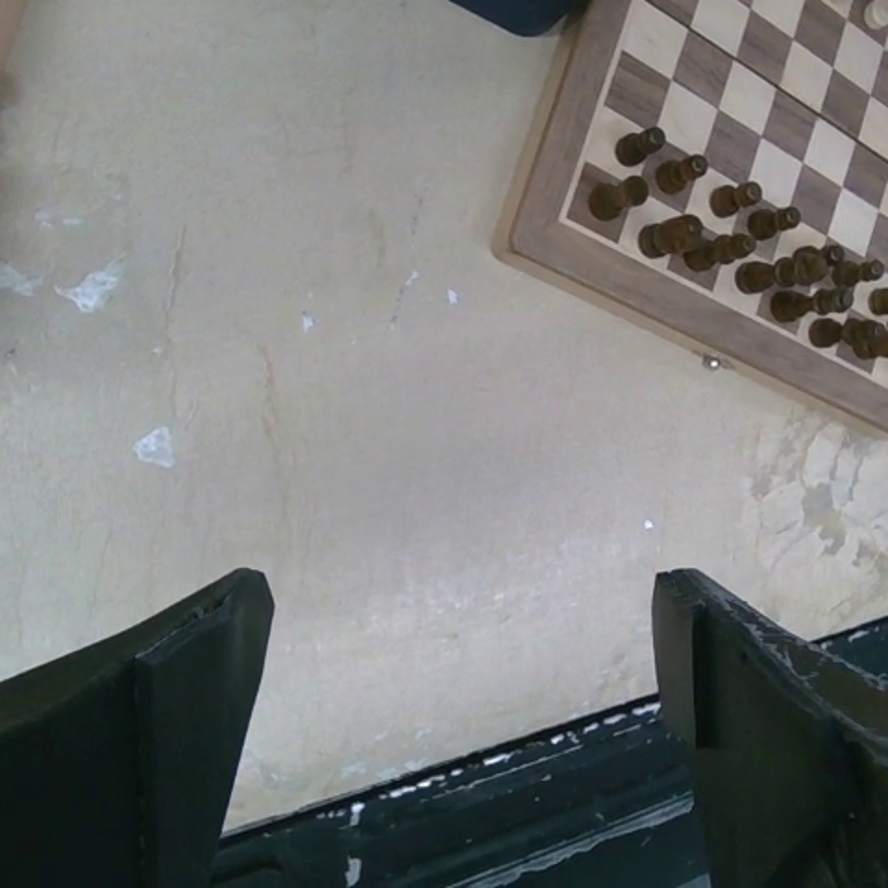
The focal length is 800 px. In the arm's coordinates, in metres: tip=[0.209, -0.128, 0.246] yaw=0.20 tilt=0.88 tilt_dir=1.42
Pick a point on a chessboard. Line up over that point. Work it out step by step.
Chessboard: pixel (820, 110)
Going straight down, the gripper lands at: (290, 495)
Error right in the picture ~ 0.279 m
Error up in the picture ~ 0.210 m
Picture right, in the arm's axes = (cos(yaw), sin(yaw)) = (cos(0.20), sin(0.20)) = (0.980, 0.199)
Picture up, in the arm's axes = (-sin(yaw), cos(yaw)) = (-0.199, 0.980)
Move = error right * picture right + error up * picture up = 0.279 * (0.980, 0.199) + 0.210 * (-0.199, 0.980) = (0.232, 0.261) m
Goal = tip + move = (0.209, -0.128) + (0.232, 0.261) = (0.441, 0.133) m
Length of the move = sqrt(0.232**2 + 0.261**2) = 0.349 m
Lined up already (within 0.02 m)? 0.349 >= 0.02, so no
